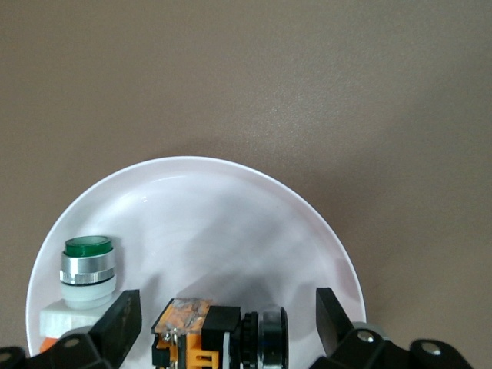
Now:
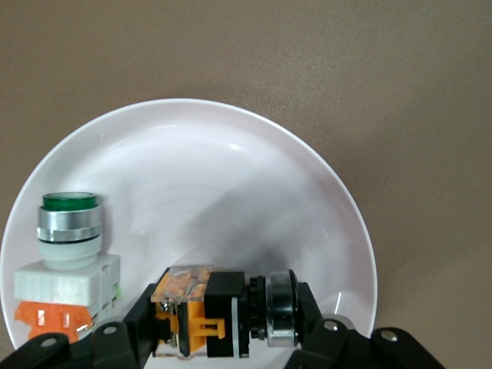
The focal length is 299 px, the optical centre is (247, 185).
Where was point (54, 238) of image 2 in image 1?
[75, 281]
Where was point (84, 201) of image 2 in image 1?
[101, 246]
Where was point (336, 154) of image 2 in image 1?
[326, 198]
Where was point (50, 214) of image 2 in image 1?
[71, 260]
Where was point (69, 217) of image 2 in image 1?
[88, 262]
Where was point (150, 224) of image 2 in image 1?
[159, 263]
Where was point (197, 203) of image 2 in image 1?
[201, 244]
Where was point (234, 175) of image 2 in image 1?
[233, 219]
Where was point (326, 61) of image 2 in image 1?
[315, 115]
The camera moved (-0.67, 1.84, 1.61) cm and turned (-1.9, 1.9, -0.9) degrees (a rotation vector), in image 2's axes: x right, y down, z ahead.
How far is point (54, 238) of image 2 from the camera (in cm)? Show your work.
Same point in image 1: (75, 281)
Lens distortion: small
With the camera's turn undone = (75, 281) rotated by (1.9, -1.9, 0.9) degrees = (62, 269)
Shift in y = 269 - 238 = 31 px
Pixels from centre = 269 - 185 = 84 px
Depth = (focal length · move down - pixels from centre · move ahead) / shift = (299 · 1.84 - 84 · 1.61) / 31 = (550.16 - 135.24) / 31 = 414.92 / 31 = 13.4 cm
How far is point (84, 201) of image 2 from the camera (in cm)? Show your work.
Same point in image 1: (101, 246)
Lens distortion: small
With the camera's turn undone = (101, 246) rotated by (1.9, -1.9, 0.9) degrees = (89, 234)
Shift in y = 234 - 201 = 33 px
Pixels from centre = 234 - 185 = 49 px
Depth = (focal length · move down - pixels from centre · move ahead) / shift = (299 · 1.84 - 49 · 1.61) / 33 = (550.16 - 78.89) / 33 = 471.27 / 33 = 14.3 cm
